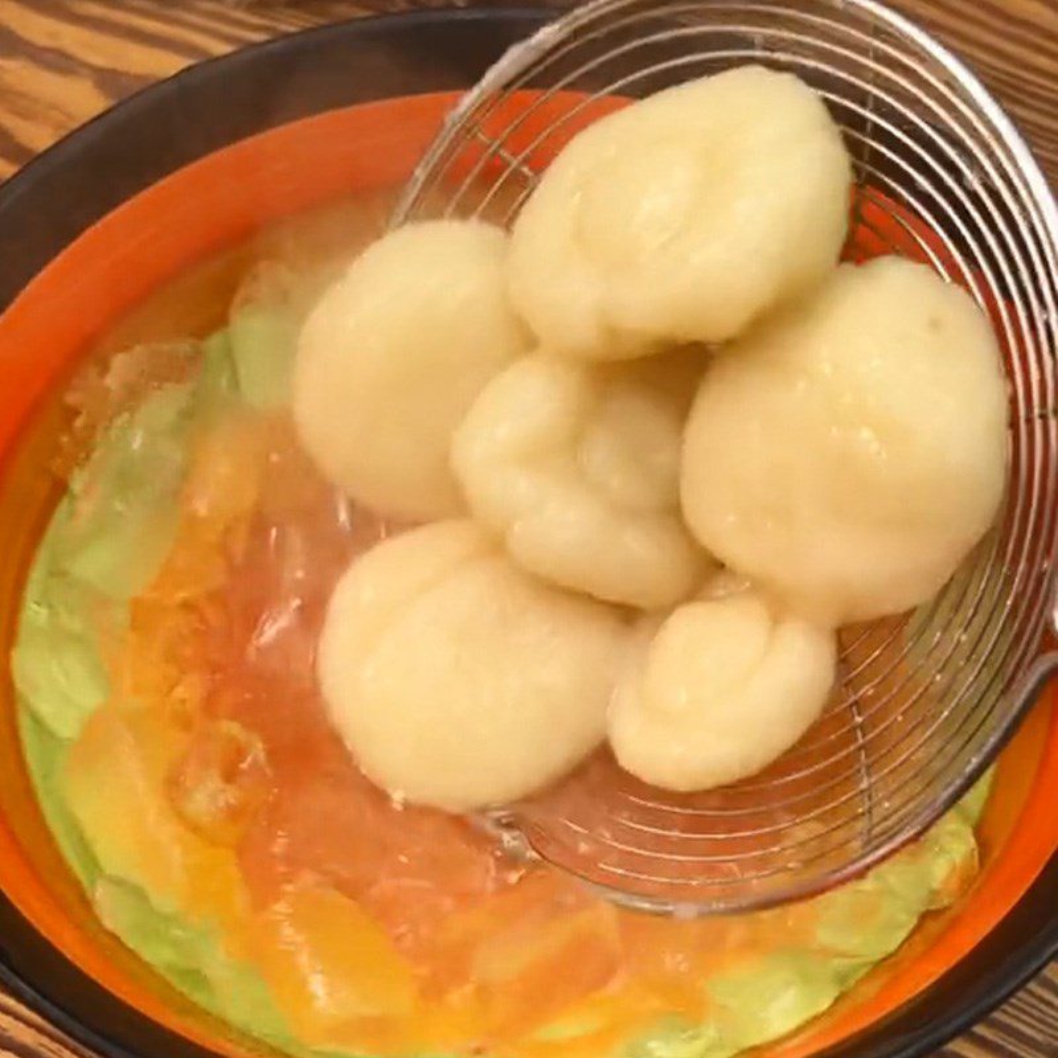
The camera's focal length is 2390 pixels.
the boiled potato ball at (851, 443)–point (619, 167) distance (meters): 0.065
the boiled potato ball at (851, 443) depth value (meters): 0.414
real distance point (247, 458) to point (171, 894) (meters): 0.099
camera-to-point (251, 184) distance (meters): 0.512
closer to viewer point (171, 894) vs point (619, 167): point (619, 167)
point (247, 458) camera distance (meters): 0.531
